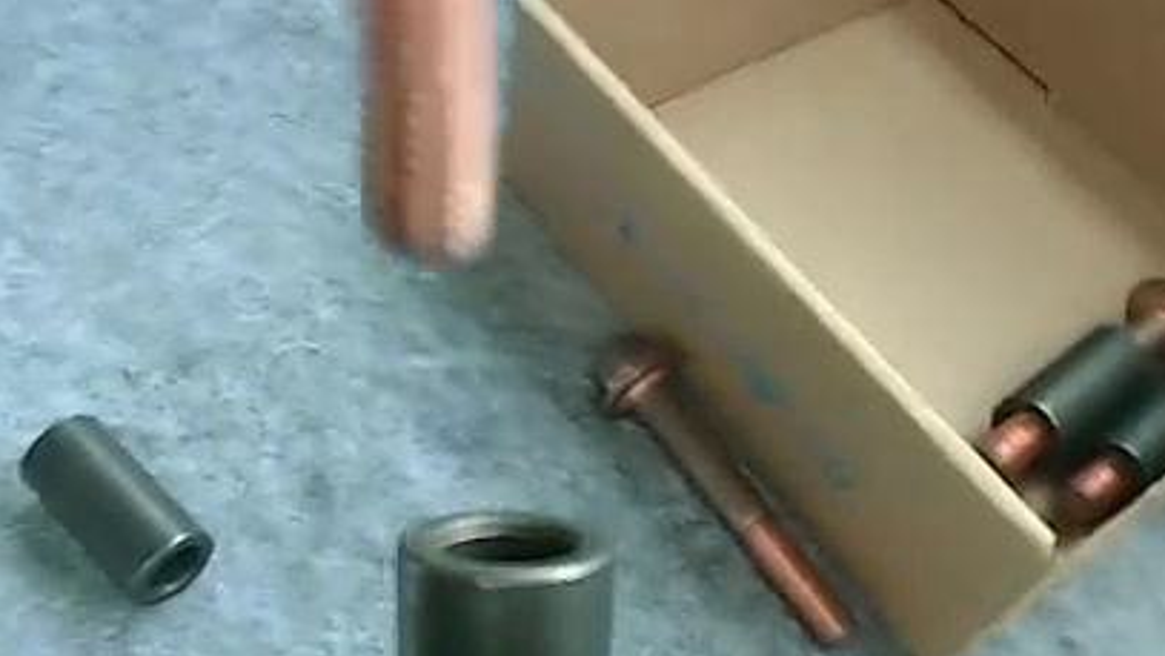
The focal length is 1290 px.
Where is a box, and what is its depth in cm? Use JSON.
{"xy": [865, 130], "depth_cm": 32.8}
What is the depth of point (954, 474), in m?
0.221
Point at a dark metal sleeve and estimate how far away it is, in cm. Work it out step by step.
Position in the image: (81, 474)
Endpoints: (43, 434), (187, 586)
Size in the image = √((187 - 43)² + (586 - 434)²) = 209 px
Real size ≈ 3.7 cm
Depth = focal length · real size / size in the image = 1290 · 3.7 / 209 = 22.8 cm
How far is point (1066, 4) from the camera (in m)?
0.328
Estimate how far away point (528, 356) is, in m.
0.279
